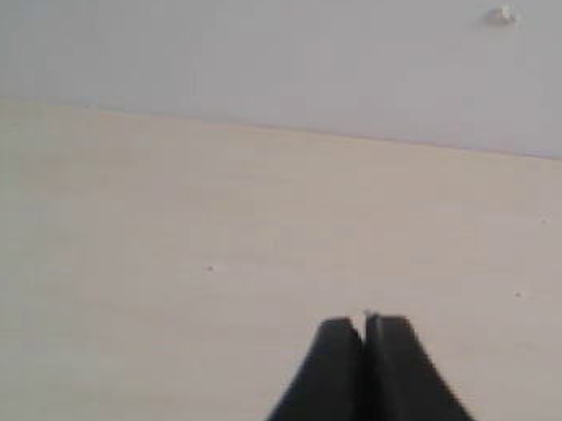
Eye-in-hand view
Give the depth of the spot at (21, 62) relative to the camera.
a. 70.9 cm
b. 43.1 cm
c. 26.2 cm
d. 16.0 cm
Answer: a. 70.9 cm
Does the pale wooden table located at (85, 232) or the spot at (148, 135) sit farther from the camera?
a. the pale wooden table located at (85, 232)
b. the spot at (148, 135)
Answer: b. the spot at (148, 135)
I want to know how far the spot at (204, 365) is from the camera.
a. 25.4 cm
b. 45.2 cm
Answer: b. 45.2 cm
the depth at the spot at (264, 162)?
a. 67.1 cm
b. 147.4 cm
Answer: a. 67.1 cm
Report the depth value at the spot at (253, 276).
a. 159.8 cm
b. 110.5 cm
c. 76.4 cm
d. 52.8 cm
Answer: d. 52.8 cm
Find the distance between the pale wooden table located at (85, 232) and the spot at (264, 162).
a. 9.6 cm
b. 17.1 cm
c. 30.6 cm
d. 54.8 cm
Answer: b. 17.1 cm
